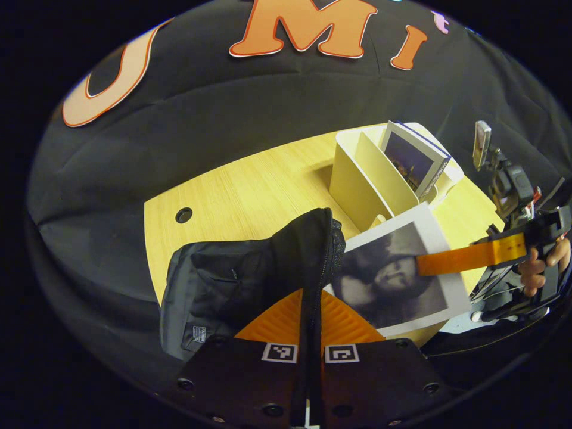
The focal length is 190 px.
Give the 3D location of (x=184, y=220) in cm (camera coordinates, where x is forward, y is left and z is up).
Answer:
(47.5, 28.2, -1.6)

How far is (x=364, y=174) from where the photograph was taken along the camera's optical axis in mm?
330

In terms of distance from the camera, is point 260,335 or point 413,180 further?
point 413,180

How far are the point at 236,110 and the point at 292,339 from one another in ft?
1.668

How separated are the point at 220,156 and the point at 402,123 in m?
0.501

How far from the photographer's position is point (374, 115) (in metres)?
0.622

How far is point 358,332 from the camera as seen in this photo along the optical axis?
0.242ft

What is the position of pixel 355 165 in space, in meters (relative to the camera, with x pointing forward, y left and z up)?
(0.340, -0.132, 0.109)

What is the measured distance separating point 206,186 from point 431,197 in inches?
24.31

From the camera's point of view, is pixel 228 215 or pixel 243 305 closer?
pixel 243 305

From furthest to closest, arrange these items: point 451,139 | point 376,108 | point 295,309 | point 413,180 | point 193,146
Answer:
point 451,139 > point 376,108 > point 193,146 > point 413,180 > point 295,309

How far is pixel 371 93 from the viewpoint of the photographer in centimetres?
49.5

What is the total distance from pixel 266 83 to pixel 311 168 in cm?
31.6

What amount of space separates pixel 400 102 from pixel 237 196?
785 millimetres

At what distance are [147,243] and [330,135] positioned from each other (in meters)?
0.750

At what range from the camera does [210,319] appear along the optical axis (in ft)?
0.892

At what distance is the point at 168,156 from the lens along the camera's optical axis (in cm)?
42.5

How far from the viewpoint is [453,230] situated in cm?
41.1

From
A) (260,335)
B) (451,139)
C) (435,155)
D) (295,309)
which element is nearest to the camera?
(260,335)

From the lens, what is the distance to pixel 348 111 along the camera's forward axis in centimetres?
56.2

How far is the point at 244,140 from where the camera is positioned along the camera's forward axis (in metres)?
0.519

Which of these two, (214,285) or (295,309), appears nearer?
(295,309)

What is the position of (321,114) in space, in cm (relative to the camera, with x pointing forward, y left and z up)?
(53.6, -10.6, 37.4)
